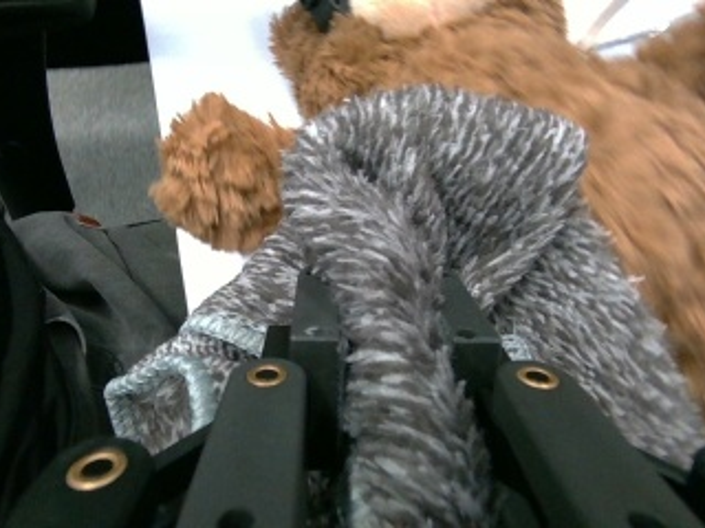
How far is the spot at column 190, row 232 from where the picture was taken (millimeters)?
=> It's roughly 159 millimeters from the lens.
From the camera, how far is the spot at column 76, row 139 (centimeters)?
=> Maybe 129.6 centimeters.
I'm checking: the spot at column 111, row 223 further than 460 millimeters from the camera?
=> Yes
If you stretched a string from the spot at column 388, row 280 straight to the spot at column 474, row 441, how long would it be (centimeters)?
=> About 3.0 centimeters, straight-line.
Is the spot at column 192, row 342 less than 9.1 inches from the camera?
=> Yes
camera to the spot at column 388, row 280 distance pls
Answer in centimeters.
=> The camera is 8.6 centimeters from the spot at column 388, row 280.
